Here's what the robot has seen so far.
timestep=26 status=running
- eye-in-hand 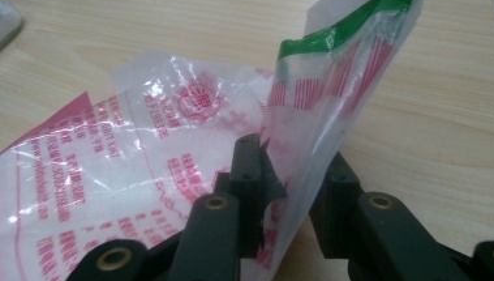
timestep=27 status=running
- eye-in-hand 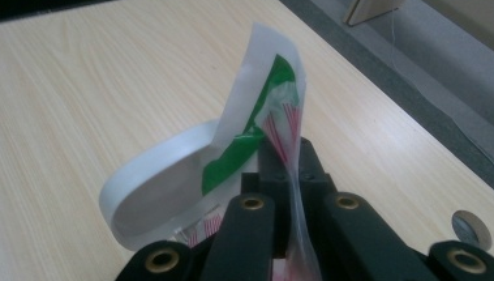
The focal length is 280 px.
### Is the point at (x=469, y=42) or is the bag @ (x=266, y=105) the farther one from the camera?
The point at (x=469, y=42).

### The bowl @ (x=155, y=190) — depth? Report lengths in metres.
0.120 meters.

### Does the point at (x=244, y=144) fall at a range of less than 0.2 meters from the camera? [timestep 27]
Yes.

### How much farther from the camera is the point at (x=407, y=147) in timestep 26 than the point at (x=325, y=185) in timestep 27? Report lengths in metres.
0.061 meters.

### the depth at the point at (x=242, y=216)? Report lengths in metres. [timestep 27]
0.067 meters.

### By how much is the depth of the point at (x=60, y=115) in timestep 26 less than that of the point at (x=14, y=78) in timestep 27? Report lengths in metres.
0.141 meters.

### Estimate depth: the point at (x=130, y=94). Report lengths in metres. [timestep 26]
0.183 meters.

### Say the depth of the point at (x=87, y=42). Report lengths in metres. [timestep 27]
0.373 meters.

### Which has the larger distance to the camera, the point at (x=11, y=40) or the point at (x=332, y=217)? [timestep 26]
The point at (x=11, y=40).

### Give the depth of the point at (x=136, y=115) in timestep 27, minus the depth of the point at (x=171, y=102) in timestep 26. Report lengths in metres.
0.154 meters.

